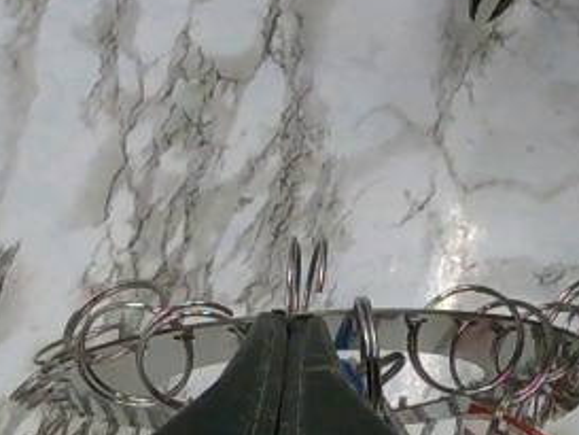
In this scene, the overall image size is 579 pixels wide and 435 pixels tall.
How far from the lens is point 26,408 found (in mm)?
386

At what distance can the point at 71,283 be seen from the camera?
41.2 centimetres

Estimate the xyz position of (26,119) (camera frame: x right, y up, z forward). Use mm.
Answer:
(-144, 53, 463)

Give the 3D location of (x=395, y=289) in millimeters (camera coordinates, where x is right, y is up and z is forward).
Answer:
(49, -33, 381)

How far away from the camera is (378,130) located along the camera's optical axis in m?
0.421

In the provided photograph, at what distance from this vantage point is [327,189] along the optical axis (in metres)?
0.411

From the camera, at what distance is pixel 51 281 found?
414mm

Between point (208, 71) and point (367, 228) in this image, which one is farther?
point (208, 71)

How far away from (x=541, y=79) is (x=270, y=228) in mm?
157

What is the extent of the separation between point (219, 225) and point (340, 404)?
0.315m

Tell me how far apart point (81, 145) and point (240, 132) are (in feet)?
0.285

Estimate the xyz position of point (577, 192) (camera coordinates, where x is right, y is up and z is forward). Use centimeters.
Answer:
(13.6, 1.2, 38.7)

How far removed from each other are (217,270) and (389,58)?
0.146 metres

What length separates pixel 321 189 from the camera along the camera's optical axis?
1.350 feet

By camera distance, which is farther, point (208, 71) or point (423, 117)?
point (208, 71)

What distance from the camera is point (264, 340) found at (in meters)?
0.128

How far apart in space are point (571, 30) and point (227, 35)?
0.609 feet

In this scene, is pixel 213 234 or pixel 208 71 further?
pixel 208 71

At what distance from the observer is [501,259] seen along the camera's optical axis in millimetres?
378

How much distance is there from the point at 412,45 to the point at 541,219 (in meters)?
0.121

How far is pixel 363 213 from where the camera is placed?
0.402 meters
